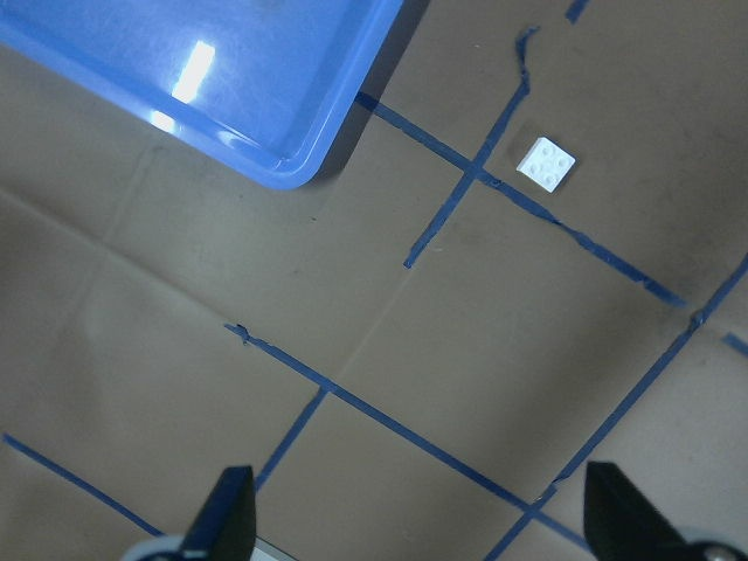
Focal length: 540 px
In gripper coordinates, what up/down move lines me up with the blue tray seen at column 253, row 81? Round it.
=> up 19 cm
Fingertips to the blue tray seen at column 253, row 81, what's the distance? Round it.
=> around 39 cm
